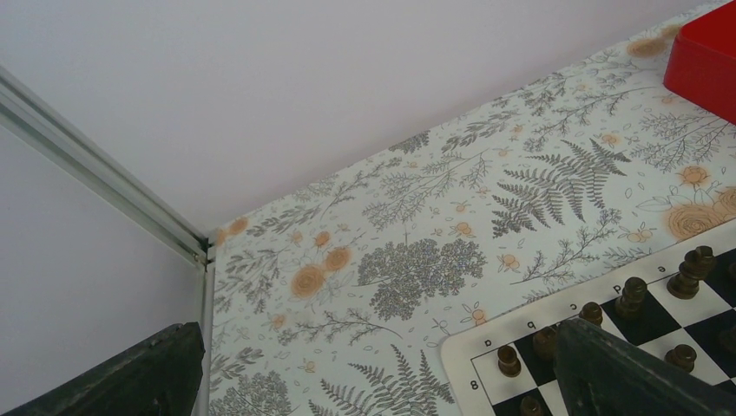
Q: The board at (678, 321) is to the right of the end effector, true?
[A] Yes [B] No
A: [A]
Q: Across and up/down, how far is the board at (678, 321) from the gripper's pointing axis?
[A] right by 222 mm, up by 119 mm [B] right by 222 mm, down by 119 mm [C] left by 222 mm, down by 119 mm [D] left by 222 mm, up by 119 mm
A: [B]
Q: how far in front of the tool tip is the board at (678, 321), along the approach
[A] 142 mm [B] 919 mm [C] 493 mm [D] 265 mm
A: [A]
